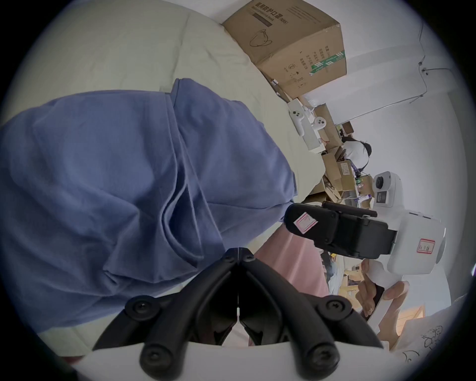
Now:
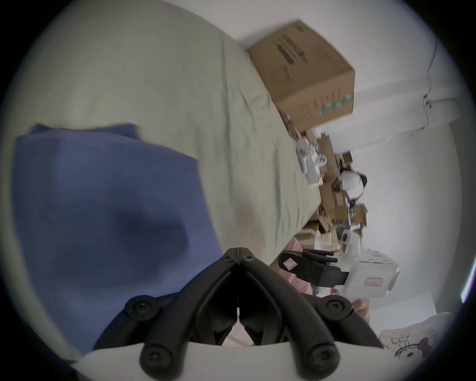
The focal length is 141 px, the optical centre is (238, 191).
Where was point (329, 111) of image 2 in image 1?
[320, 71]
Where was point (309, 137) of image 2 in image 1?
[302, 101]
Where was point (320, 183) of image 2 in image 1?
[323, 149]
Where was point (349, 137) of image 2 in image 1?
[347, 105]
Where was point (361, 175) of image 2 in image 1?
[364, 144]
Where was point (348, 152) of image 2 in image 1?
[348, 122]
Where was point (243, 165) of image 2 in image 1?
hidden
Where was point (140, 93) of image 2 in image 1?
out of view
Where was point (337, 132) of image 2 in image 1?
[334, 102]
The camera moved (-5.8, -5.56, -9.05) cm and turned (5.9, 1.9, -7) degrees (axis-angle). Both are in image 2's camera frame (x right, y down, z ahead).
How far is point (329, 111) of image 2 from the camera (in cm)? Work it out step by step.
Same point in image 1: (320, 71)
Lens distortion: too large to triangulate
Depth ≈ 72.6 cm
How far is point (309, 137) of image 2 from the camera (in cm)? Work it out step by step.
Same point in image 1: (302, 101)
Lens distortion: too large to triangulate
Depth ≈ 106.9 cm
